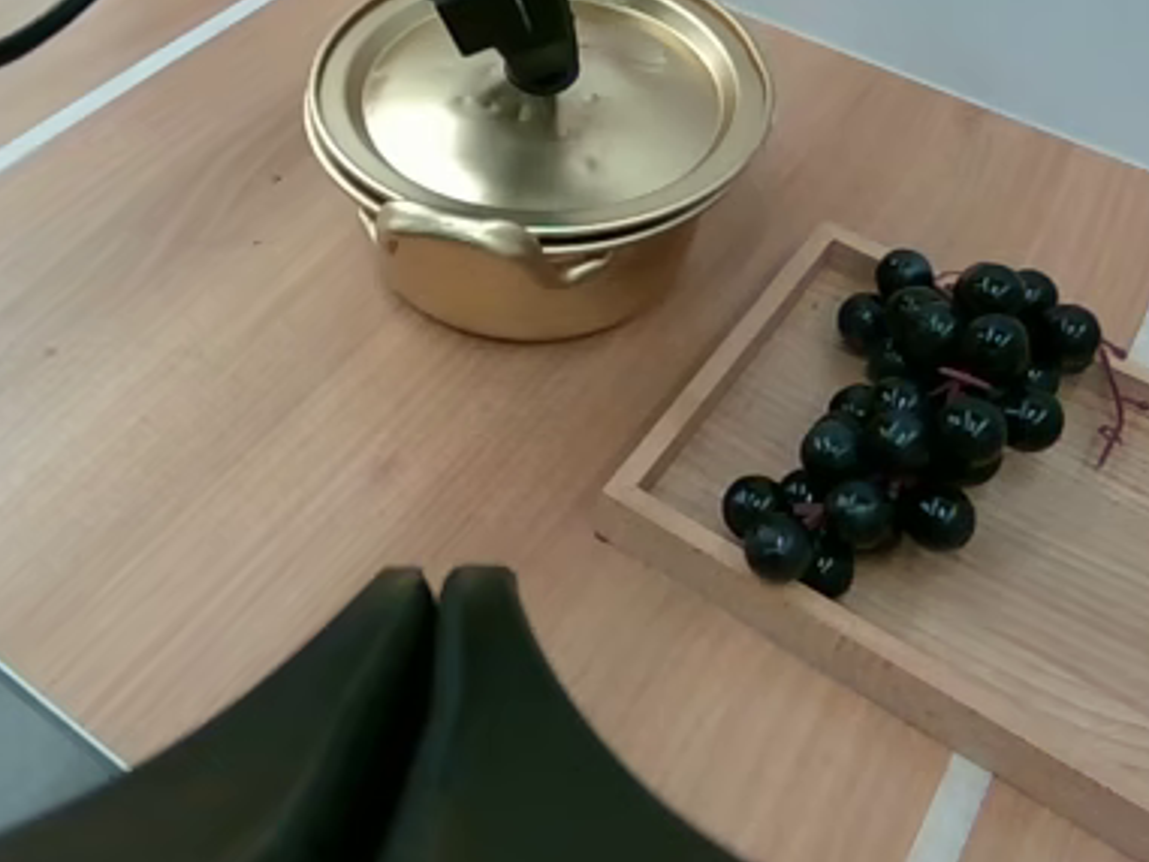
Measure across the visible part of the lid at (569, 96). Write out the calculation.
Real span ≈ 16.8 cm
Edge pixels: (312, 96), (770, 96)
Apparent span = 770 - 312 = 458 px
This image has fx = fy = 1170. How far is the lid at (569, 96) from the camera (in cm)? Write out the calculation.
Depth = focal length * real span / apparent span = 1170 * 16.8 / 458 = 42.9 cm
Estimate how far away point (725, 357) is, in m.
0.410
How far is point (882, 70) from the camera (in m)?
0.575
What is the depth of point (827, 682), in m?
0.352
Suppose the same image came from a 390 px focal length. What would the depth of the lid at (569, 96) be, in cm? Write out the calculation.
Depth = focal length * real span / apparent span = 390 * 16.8 / 458 = 14.3 cm
